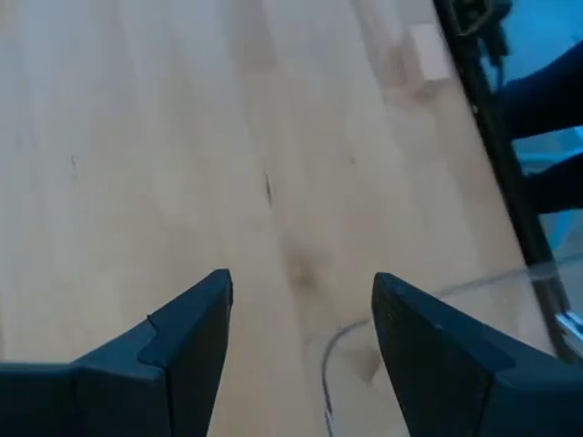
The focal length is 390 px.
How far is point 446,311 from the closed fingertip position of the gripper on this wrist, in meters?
0.040

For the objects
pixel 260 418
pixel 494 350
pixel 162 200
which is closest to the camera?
pixel 494 350

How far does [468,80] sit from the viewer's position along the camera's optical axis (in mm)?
435

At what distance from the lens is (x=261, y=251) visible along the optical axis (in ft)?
1.150

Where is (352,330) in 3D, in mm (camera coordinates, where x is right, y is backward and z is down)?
(54, -350, 99)

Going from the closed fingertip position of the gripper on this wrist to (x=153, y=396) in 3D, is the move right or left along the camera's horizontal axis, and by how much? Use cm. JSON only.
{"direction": "left", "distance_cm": 2.2}

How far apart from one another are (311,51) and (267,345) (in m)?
0.295

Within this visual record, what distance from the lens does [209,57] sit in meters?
0.386

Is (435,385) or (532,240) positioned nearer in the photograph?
(435,385)

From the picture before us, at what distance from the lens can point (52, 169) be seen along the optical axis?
0.332 metres

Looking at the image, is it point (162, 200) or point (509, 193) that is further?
point (509, 193)

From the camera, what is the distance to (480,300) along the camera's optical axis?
1.246 ft

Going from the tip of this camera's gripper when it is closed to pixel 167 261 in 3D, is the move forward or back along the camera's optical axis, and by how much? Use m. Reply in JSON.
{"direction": "forward", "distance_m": 0.223}

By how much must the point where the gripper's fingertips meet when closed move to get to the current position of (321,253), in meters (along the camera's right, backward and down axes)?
(0.023, -0.252, 0.011)

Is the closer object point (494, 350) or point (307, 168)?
point (494, 350)

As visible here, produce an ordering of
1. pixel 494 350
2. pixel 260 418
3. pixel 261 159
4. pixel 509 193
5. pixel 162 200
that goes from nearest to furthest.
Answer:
pixel 494 350 < pixel 260 418 < pixel 162 200 < pixel 261 159 < pixel 509 193

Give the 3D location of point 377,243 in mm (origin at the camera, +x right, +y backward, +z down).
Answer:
(80, -375, 23)

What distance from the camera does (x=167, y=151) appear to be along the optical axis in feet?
1.167

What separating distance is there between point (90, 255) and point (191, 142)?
0.134m

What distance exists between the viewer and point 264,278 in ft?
1.133

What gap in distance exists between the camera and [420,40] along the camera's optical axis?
0.407 metres

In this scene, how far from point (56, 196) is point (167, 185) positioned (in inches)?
3.71

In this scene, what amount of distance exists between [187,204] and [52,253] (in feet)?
0.390

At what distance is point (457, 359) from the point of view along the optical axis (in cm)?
6.7

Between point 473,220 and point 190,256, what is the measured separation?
0.910ft

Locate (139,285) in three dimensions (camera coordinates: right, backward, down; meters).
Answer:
(-0.129, -0.323, 0.057)

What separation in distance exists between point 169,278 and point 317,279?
13.0 cm
